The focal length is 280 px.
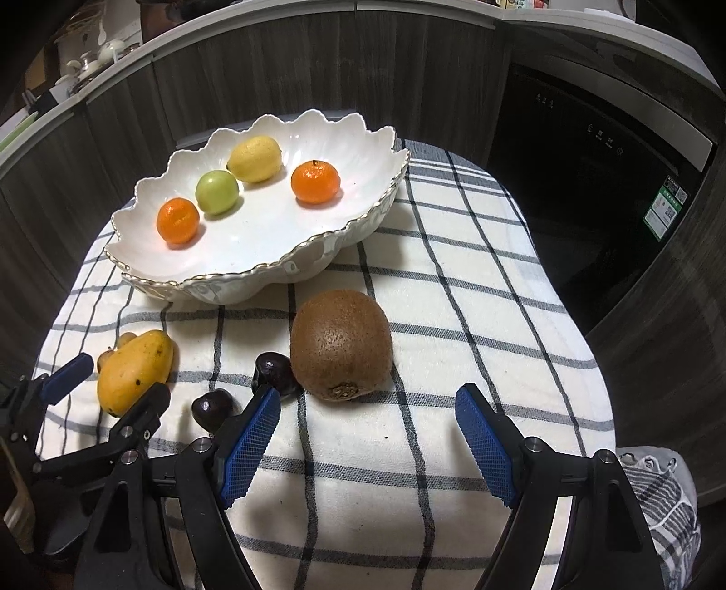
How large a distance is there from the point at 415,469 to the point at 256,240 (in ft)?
0.714

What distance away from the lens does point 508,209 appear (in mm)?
275

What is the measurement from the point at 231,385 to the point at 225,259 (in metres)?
0.114

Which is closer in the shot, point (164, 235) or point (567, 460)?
point (567, 460)

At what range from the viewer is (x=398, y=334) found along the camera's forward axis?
0.185 meters

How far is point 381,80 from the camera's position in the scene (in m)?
0.544

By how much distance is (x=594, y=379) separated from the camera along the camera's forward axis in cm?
16.1

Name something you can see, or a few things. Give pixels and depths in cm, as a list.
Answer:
- black appliance [590, 182]: 33.1 cm
- kiwi [341, 344]: 13.1 cm

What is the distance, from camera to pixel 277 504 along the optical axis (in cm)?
12.2

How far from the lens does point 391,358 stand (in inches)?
5.65

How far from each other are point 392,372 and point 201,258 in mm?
195

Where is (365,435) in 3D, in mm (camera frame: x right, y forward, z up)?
(-1, 148, -69)

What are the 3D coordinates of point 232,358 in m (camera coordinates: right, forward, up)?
(-0.092, 0.174, -0.031)

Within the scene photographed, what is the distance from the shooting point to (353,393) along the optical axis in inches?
5.45

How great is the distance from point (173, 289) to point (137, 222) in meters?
0.148

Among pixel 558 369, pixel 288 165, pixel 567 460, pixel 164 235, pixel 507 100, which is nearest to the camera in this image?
pixel 567 460

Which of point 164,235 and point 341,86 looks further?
point 341,86

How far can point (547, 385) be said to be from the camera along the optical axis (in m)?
0.161
